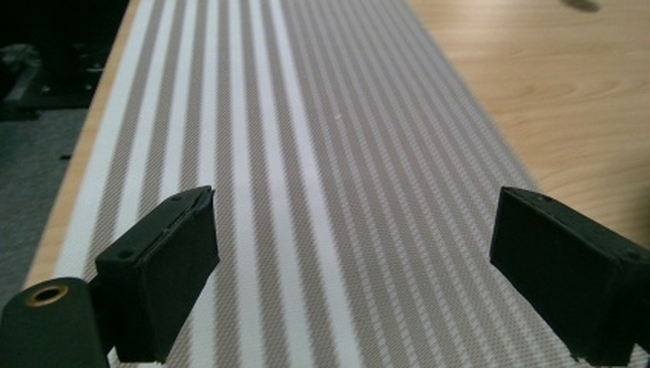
1. Which is further off, the spot at pixel [396, 184] or the spot at pixel [267, 331]?
a: the spot at pixel [267, 331] b: the spot at pixel [396, 184]
b: the spot at pixel [396, 184]
2. Depth reading at the spot at pixel [321, 17]?
a: 35.7 cm b: 22.2 cm
a: 35.7 cm
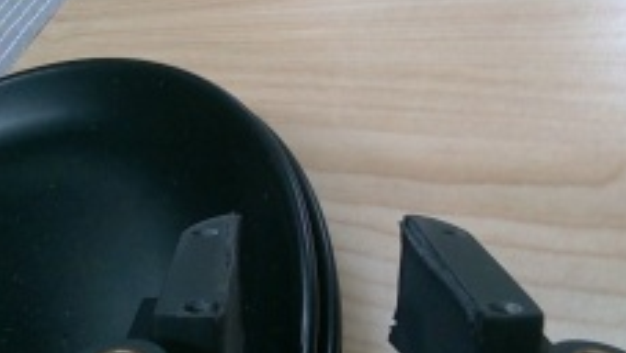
3. Which is further off, the spot at pixel [310, 249] or the spot at pixel [346, 249]?
a: the spot at pixel [310, 249] b: the spot at pixel [346, 249]
b: the spot at pixel [346, 249]
4. Depth reading at the spot at pixel [500, 208]?
a: 28.2 cm b: 44.7 cm c: 70.9 cm d: 17.8 cm
d: 17.8 cm
